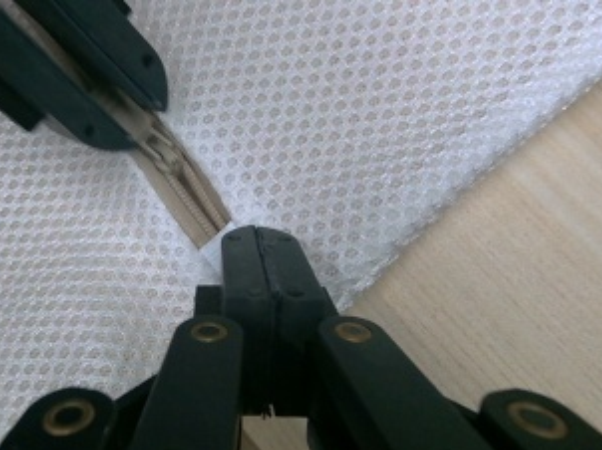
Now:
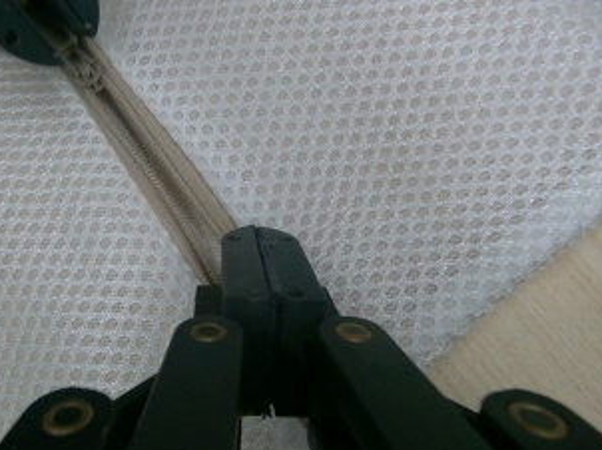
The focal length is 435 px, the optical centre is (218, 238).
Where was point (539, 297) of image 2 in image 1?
[497, 244]
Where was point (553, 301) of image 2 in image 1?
[511, 246]
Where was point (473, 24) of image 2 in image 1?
out of view
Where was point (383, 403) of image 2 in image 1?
on the gripper
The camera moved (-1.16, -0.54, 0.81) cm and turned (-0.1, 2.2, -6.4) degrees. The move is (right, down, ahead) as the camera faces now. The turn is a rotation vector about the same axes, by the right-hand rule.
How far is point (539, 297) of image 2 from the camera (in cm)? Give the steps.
In image 1: (497, 244)
Lens distortion: small
Corrected for the turn = (497, 244) rotated by (0.1, -2.2, 6.4) degrees = (472, 273)
Parallax in x = 472 - 539 = -67 px
Pixels from centre = 472 - 218 = 254 px
Depth = (focal length * move right - pixels from centre * move ahead) / parallax = (435 * (-1.16) - 254 * 0.81) / (-67) = (-504.6 - 205.74) / (-67) = -710.34 / (-67) = 10.6 cm
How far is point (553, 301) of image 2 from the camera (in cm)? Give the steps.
In image 1: (511, 246)
Lens distortion: small
Corrected for the turn = (511, 246) rotated by (0.1, -2.2, 6.4) degrees = (485, 276)
Parallax in x = 485 - 553 = -68 px
Pixels from centre = 485 - 218 = 267 px
Depth = (focal length * move right - pixels from centre * move ahead) / parallax = (435 * (-1.16) - 267 * 0.81) / (-68) = (-504.6 - 216.27) / (-68) = -720.87 / (-68) = 10.6 cm
